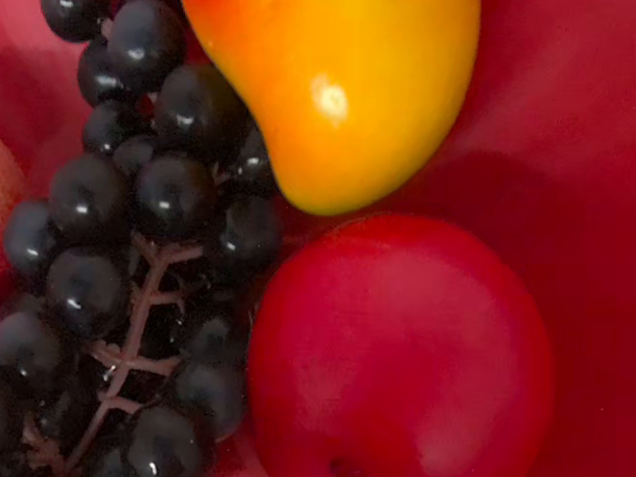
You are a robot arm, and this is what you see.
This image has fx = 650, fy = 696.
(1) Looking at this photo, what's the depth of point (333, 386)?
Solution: 4.8in
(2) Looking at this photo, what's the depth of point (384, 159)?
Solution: 5.2in
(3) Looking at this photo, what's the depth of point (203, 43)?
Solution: 5.7in
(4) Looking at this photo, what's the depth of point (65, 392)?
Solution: 5.2in
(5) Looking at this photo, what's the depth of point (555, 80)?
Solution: 6.2in
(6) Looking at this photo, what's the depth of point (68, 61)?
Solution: 7.4in
